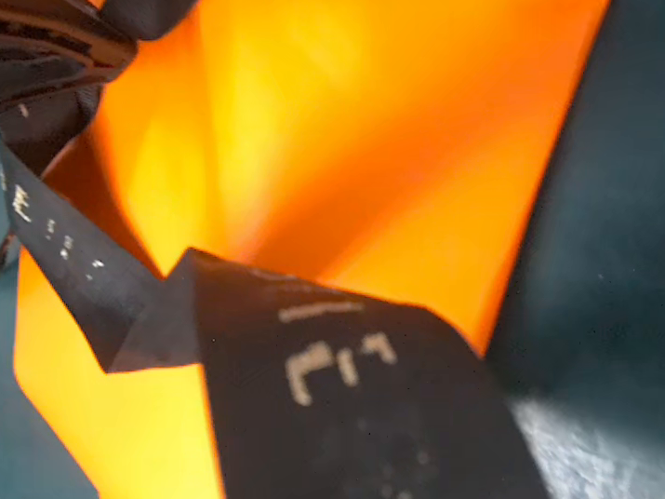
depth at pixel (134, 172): 8 in
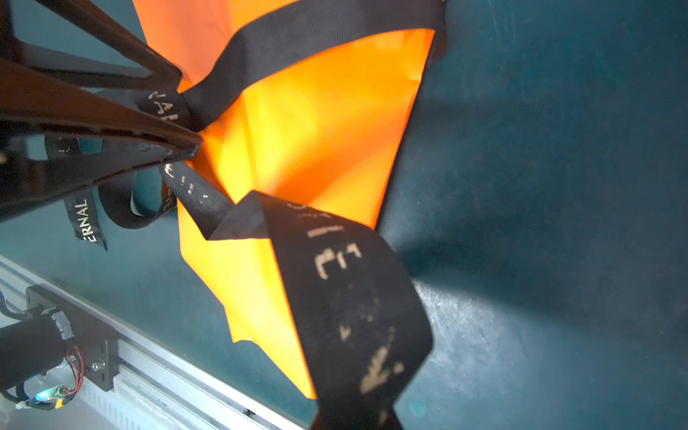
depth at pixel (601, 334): 5 in
